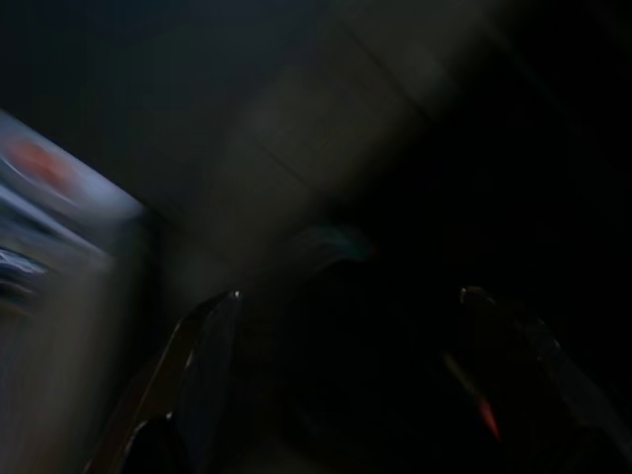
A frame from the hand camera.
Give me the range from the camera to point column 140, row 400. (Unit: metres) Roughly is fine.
Around 0.07 m.

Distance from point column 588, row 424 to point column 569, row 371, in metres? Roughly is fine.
~0.01 m

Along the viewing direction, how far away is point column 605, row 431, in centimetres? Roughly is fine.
Close to 6 cm.

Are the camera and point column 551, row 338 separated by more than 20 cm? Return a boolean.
false

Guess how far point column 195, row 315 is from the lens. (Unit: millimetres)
I'd estimate 88 mm.

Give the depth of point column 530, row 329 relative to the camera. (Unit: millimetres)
About 82 mm from the camera.

